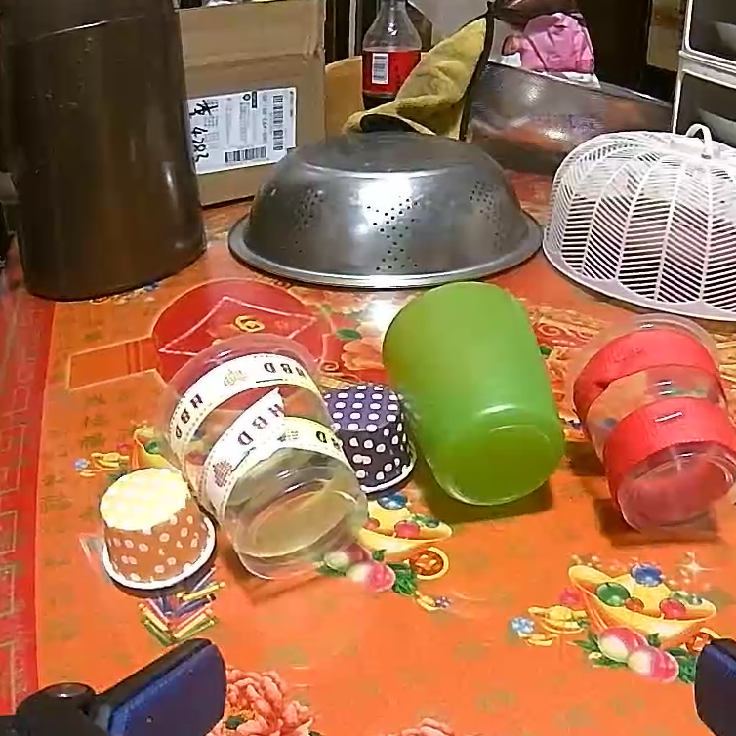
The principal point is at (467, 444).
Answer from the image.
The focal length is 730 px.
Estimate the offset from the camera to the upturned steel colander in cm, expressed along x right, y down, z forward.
(-5.2, -18.5, 49.0)
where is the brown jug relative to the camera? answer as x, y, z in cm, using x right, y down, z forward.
(-25.9, -24.6, 41.4)
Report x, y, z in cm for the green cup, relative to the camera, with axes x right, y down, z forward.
(0.5, -3.2, 28.9)
